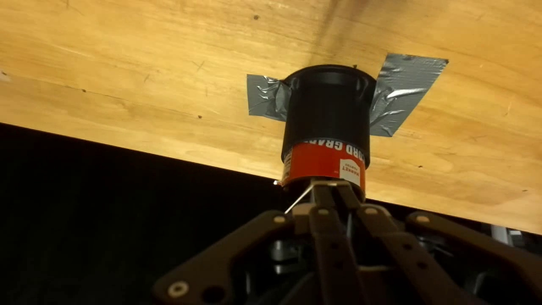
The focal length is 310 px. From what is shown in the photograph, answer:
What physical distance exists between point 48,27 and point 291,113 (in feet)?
0.75

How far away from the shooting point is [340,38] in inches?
9.57

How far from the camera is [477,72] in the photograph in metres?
0.26

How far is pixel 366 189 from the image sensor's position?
1.732 ft

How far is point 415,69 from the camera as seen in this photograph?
262mm

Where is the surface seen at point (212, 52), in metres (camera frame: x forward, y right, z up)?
(0.277, -0.054, 0.091)

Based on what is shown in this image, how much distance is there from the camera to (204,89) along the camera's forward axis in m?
0.33

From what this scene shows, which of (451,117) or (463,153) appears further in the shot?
(463,153)

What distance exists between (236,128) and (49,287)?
517 millimetres

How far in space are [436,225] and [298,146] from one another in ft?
0.52

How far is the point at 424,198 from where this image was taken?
525 millimetres

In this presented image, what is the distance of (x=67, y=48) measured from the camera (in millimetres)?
298

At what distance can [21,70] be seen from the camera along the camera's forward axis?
1.139ft

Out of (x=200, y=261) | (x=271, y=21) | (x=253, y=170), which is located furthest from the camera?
(x=253, y=170)

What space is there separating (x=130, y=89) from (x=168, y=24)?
124 mm

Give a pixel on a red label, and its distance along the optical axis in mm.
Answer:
(324, 160), 246 mm

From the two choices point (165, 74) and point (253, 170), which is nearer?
point (165, 74)

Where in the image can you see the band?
(299, 199)

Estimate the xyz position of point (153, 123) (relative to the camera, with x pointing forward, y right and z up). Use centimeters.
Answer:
(41.6, -16.0, 4.0)
